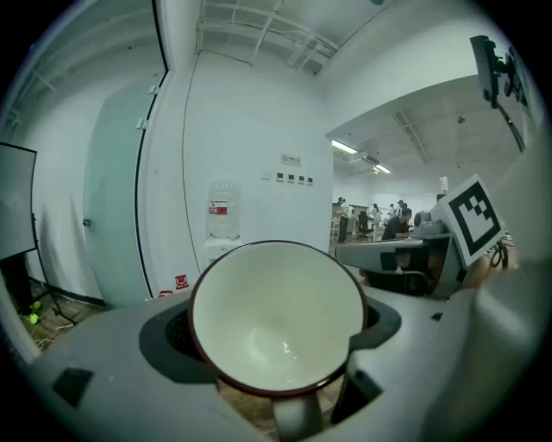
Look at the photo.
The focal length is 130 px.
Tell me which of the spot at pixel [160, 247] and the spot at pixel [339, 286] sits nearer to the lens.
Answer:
the spot at pixel [339, 286]
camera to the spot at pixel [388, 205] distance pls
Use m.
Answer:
about 4.67 m
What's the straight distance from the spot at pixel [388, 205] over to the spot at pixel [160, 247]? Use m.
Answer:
about 7.09 m
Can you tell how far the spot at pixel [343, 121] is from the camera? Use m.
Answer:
about 1.23 m
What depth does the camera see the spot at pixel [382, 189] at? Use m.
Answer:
about 4.97 m
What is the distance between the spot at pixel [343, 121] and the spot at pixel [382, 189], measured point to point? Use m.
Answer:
about 5.56 m
